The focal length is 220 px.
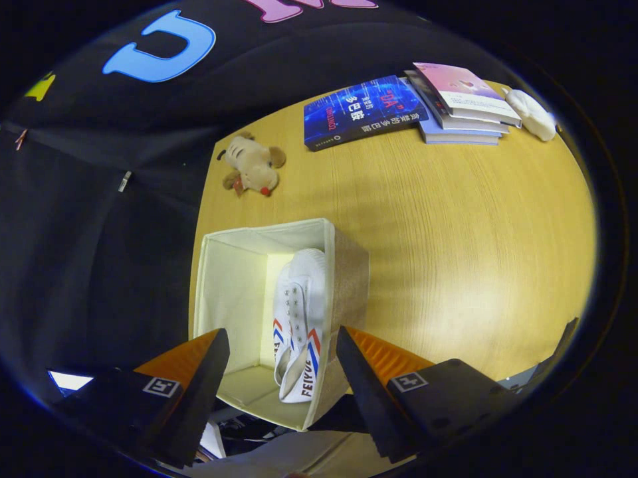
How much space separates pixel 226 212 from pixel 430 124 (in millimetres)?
543

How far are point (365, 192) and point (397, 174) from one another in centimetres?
7.0

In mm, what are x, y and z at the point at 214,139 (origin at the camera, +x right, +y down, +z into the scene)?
(-394, -465, 714)

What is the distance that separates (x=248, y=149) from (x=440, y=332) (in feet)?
1.895

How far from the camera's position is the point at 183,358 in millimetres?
83

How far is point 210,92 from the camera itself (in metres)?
0.466

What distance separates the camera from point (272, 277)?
40.8 cm

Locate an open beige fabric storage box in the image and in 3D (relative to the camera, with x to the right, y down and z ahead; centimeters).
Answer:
(347, 279), at (3.1, 4.8, 22.5)

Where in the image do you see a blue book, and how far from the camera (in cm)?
(361,111), 35.8 cm

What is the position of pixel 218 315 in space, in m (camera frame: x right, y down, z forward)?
(-0.152, 0.137, 0.293)

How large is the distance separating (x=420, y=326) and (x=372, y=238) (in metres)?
0.179

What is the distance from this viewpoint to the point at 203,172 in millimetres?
891

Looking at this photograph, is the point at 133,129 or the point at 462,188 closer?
the point at 462,188

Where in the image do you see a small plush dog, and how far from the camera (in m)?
(253, 165), 0.455 m

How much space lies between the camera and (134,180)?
2.214 feet

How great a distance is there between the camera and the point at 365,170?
15.28 inches

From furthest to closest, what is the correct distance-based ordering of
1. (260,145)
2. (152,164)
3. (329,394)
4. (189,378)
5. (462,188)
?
1. (152,164)
2. (260,145)
3. (462,188)
4. (329,394)
5. (189,378)

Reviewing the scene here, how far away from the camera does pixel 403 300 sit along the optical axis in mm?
302

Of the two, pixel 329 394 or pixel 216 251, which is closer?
pixel 329 394

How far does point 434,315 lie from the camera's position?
273 mm
